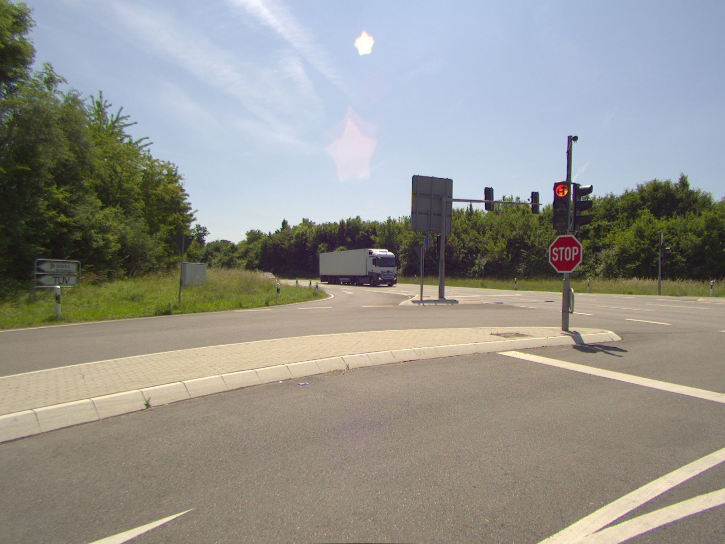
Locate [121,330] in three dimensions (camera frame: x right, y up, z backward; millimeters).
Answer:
(-5911, -1370, -10949)

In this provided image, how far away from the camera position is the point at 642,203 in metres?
53.7

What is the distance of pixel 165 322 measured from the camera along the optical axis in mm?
12465

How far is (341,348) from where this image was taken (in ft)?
24.9

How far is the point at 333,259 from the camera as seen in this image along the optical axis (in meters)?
57.2

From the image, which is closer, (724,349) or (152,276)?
(724,349)

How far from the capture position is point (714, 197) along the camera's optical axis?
163 feet

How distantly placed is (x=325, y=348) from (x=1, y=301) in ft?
41.0

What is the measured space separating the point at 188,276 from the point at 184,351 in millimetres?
15194

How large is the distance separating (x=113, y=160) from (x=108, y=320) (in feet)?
45.7

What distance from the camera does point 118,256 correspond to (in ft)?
70.1

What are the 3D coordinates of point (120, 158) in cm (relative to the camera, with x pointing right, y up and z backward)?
(-1299, 584, -2403)

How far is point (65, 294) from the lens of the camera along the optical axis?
1588cm

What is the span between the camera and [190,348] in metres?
7.80

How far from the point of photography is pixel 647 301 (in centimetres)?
2157

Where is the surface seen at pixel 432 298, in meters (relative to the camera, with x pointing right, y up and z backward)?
(3.42, -1.25, -21.92)

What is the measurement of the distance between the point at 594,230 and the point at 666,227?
872 centimetres

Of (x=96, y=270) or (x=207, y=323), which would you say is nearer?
(x=207, y=323)

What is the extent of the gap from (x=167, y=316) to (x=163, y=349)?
23.2ft

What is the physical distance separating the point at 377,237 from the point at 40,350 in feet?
212

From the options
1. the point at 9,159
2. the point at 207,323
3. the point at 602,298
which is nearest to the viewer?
the point at 207,323

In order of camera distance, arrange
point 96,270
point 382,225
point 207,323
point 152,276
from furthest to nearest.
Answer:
1. point 382,225
2. point 152,276
3. point 96,270
4. point 207,323
